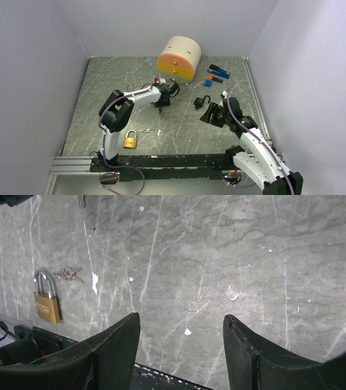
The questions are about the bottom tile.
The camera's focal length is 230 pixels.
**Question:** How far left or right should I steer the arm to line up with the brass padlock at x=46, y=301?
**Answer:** 269mm left

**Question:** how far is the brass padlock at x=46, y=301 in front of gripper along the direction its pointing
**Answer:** 183mm

